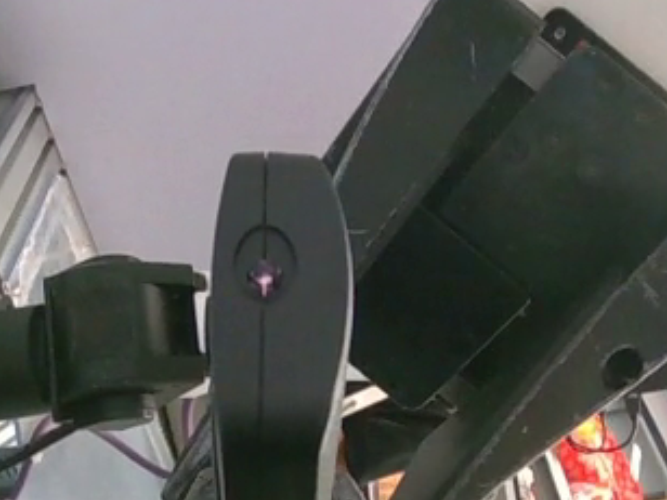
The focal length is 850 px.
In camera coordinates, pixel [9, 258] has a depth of 59.5 centimeters.
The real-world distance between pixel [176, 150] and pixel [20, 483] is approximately 32.8 centimeters.
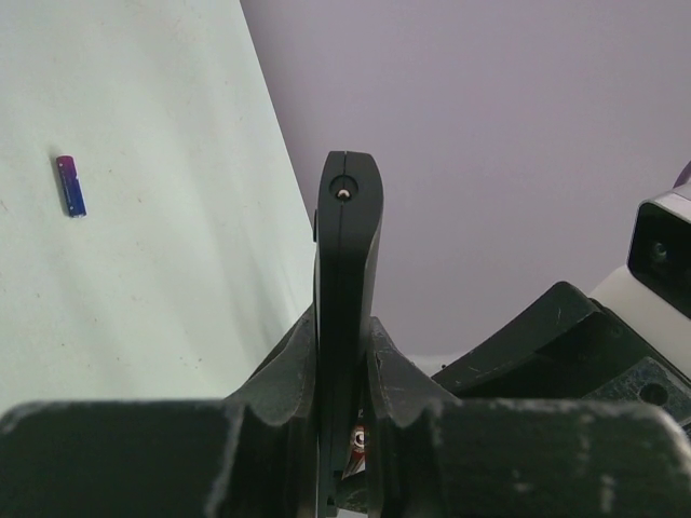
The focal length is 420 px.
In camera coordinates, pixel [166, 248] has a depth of 38.6 centimeters.
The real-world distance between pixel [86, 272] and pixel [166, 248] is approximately 8.9 centimeters.
